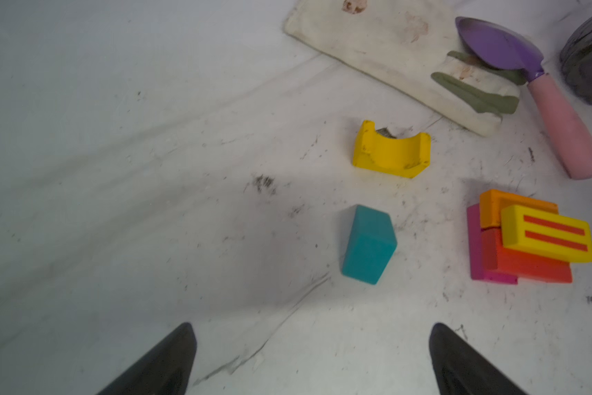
(1) In image terms, is the pink handle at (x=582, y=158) left of the end effector?
Solution: No.
(2) Can you tell me the distance from the gripper's fingers to the teal block at (x=372, y=241)?
Solution: Around 9.2 centimeters.
(3) Should you shift left or right to be lined up with the orange block at (x=501, y=260)?
Solution: Right.
